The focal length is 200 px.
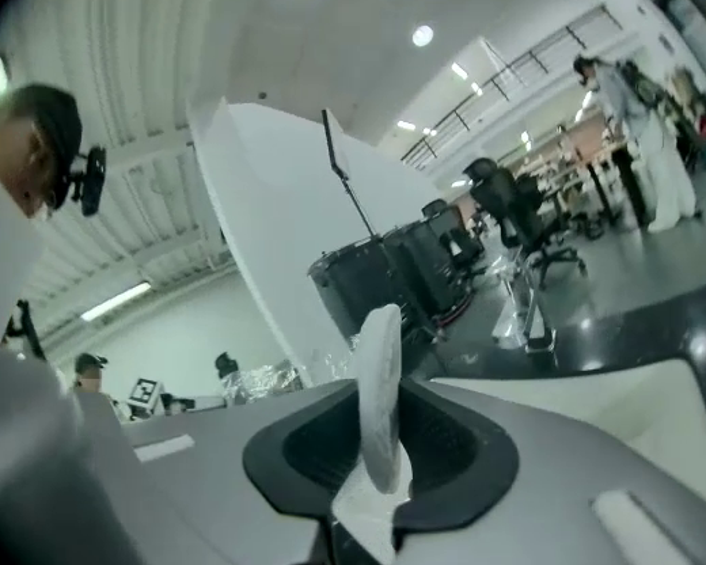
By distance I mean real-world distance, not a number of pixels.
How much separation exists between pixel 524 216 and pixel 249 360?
15.796 ft

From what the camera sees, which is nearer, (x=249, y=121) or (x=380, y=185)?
(x=249, y=121)

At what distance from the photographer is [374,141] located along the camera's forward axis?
658.4cm

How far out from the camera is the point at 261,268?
87.9 centimetres

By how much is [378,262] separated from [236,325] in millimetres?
3843

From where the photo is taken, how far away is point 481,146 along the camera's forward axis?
4.01 metres

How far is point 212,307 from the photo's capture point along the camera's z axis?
386.1 cm

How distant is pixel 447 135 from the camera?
4.77 metres

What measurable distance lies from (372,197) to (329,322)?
2153 mm

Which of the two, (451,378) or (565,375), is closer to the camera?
(565,375)

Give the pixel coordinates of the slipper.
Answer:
[382, 371]

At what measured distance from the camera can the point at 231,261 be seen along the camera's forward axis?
372.2 centimetres

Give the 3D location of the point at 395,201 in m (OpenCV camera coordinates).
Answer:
(0.614, -1.205, 2.860)

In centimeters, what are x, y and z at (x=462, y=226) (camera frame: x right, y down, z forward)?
(117.2, -61.8, 196.9)

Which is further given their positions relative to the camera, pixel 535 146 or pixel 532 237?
pixel 535 146

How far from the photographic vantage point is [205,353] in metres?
3.47

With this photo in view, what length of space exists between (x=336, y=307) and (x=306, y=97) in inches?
228.75

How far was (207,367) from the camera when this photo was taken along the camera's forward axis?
11.072ft
